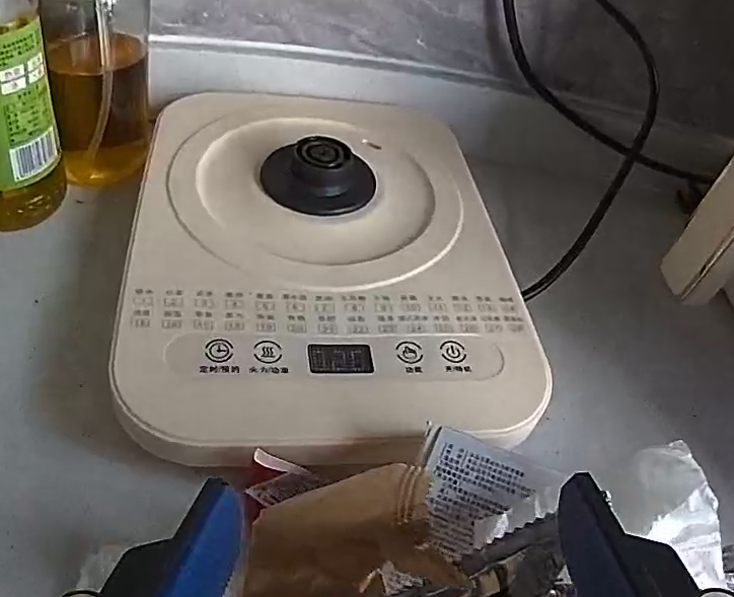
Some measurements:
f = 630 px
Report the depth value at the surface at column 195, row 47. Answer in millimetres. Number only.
332

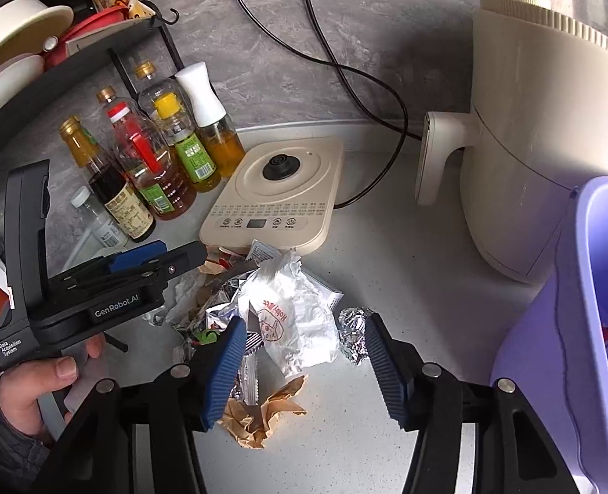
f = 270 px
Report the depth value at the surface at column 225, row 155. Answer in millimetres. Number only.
419

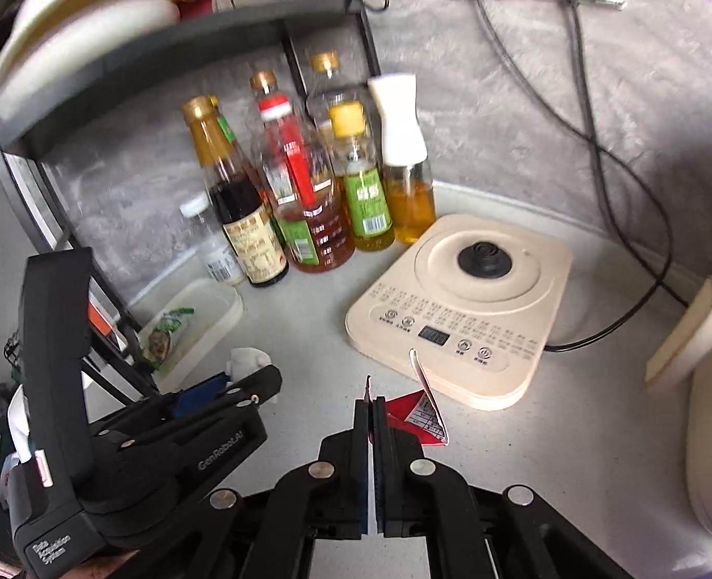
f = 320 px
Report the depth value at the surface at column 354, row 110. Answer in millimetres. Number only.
292

